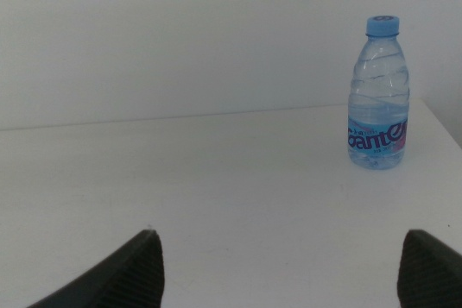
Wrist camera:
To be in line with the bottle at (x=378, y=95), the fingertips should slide 0.11 metres right.
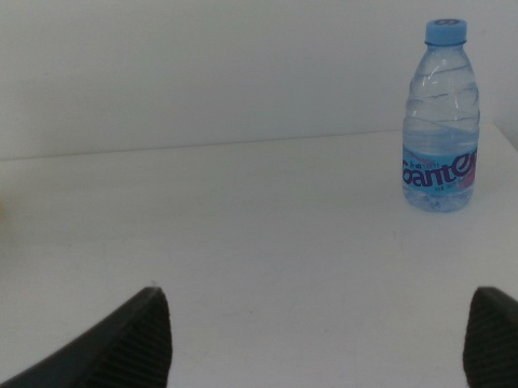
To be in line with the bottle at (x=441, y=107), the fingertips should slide 0.12 metres right.
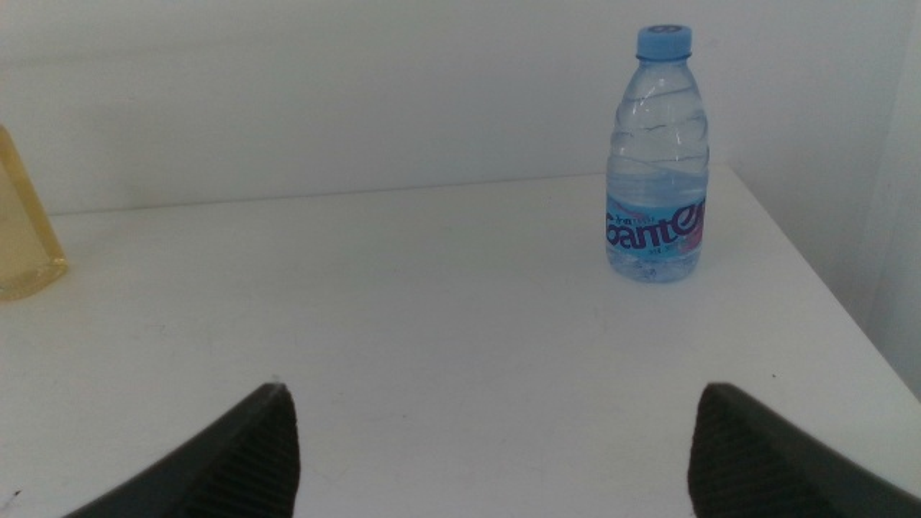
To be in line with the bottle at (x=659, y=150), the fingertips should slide 0.12 metres right.
